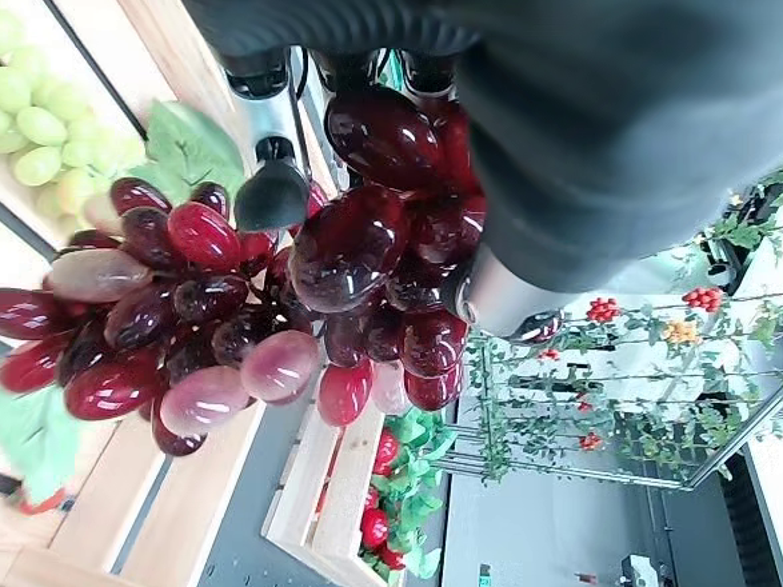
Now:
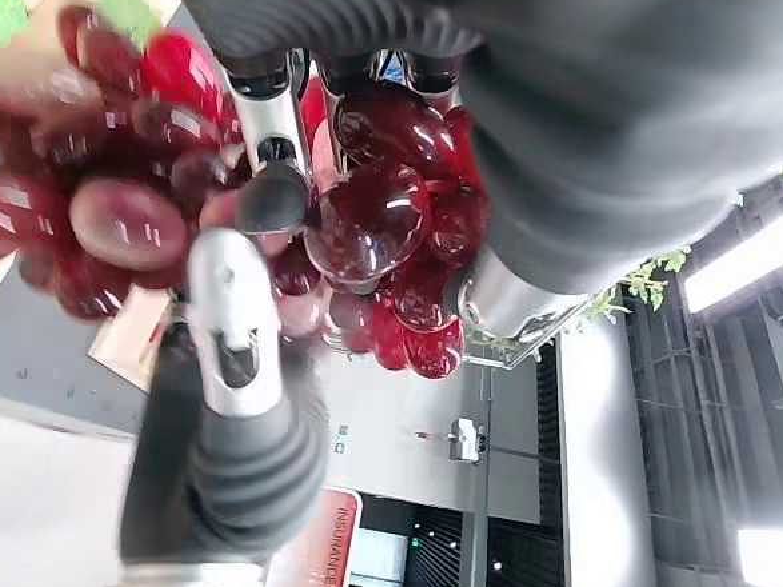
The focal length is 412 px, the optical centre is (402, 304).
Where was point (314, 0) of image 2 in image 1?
on the gripper
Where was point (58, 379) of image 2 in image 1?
[236, 565]
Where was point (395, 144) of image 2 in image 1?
moved
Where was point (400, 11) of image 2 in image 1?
on the gripper
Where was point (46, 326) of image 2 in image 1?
[229, 511]
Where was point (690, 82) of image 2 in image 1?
on the gripper
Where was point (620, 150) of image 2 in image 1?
on the gripper
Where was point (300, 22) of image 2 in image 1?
on the gripper
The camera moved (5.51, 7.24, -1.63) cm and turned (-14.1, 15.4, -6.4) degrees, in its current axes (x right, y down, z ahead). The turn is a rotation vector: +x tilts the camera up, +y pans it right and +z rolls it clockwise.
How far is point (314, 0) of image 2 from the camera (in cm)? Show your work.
In image 1: it moves with the camera, so can't triangulate
Depth by eye ≈ 6.5 cm
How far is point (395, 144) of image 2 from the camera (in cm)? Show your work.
In image 1: it moved, so can't triangulate
Depth by eye ≈ 11.0 cm
